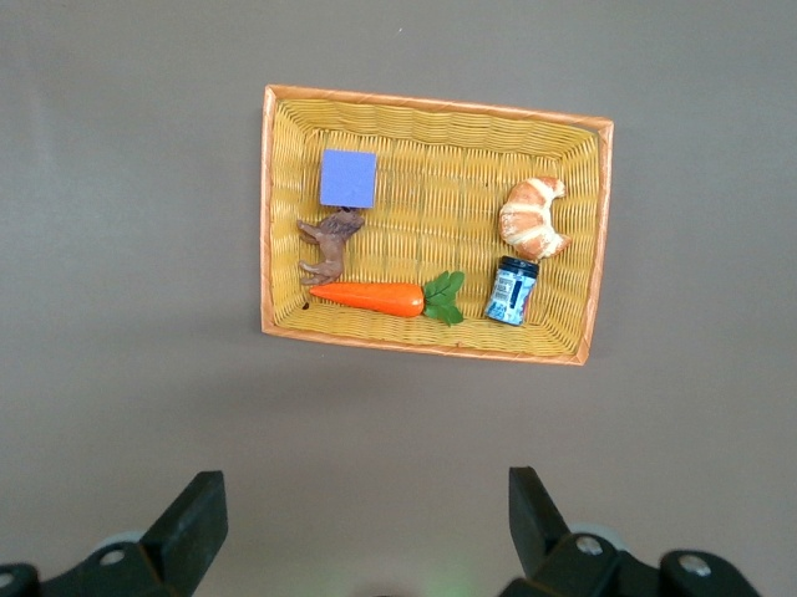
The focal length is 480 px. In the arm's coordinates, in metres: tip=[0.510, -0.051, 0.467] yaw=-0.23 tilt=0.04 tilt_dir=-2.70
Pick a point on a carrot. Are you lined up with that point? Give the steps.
Carrot: pixel (402, 299)
Spot straight below the gripper: (399, 300)
Gap right in the picture ≈ 0.004 m
Gap up in the picture ≈ 0.001 m
Picture right, in the arm's axes = (cos(yaw), sin(yaw)) = (cos(-0.23), sin(-0.23)) = (0.974, -0.228)
Picture up, in the arm's axes = (-sin(yaw), cos(yaw)) = (0.228, 0.974)
Move = gap right × picture right + gap up × picture up = 0.004 × (0.974, -0.228) + 0.001 × (0.228, 0.974) = (0.004, 0.000) m
Target = tip + move = (0.510, -0.051) + (0.004, 0.000) = (0.514, -0.051) m
Length of the move = √(0.004² + 0.000²) = 0.004 m
Lined up (within 0.02 m)? 0.004 < 0.02, so yes
